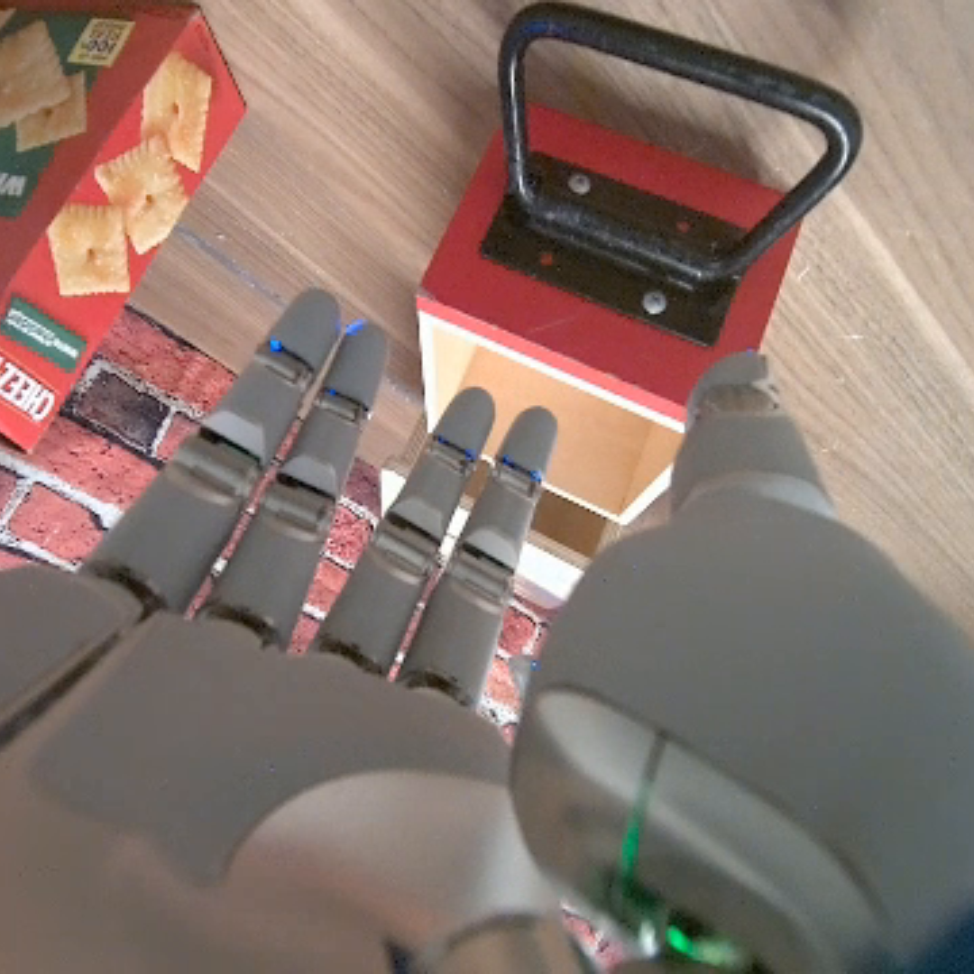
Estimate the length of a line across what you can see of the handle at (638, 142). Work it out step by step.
True size ≈ 9.2 cm
Edge pixels: (501, 97), (817, 202)
Size in pixels = √((817 - 501)² + (202 - 97)²) = 333 px
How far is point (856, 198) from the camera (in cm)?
20.3
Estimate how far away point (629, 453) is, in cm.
31.1
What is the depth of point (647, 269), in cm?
20.2
